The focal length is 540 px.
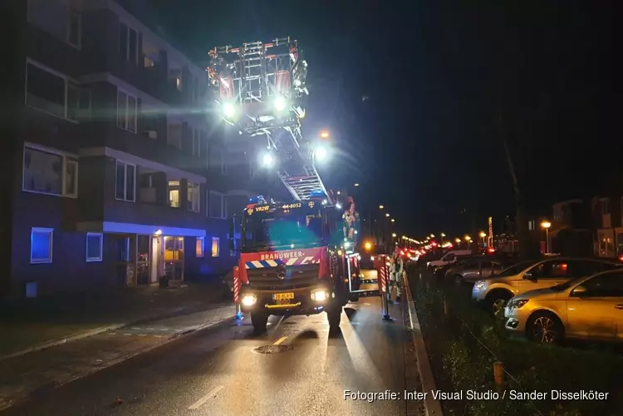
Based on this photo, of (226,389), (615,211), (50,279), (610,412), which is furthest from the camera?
(615,211)

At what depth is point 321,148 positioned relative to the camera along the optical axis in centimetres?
1515

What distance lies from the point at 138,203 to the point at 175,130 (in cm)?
651

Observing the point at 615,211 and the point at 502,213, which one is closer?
the point at 615,211

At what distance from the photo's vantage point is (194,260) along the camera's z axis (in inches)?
1247

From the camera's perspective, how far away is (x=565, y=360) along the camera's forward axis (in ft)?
22.2

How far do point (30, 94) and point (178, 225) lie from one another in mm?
10106

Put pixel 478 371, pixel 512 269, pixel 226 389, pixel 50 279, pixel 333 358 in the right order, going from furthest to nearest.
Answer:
pixel 50 279 > pixel 512 269 > pixel 333 358 > pixel 226 389 > pixel 478 371

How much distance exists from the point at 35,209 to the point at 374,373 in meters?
16.2

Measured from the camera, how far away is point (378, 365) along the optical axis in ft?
30.2

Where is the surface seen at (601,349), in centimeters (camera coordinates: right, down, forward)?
(482, 235, 895)

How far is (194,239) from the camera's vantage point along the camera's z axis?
31594 millimetres

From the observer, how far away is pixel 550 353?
23.2 ft

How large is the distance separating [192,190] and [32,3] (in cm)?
1301

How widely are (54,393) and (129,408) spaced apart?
1.79 meters

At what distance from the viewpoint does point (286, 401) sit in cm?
714

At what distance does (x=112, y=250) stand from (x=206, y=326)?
1136 centimetres

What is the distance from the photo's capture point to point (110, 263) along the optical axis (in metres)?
23.8

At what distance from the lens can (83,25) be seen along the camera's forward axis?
22578 millimetres

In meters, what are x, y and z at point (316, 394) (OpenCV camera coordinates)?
(0.06, 2.58, 7.45)

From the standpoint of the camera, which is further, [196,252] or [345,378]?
[196,252]

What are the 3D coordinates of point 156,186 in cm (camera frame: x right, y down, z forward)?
(-754, -103, 2622)

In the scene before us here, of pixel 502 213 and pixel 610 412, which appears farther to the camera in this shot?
pixel 502 213
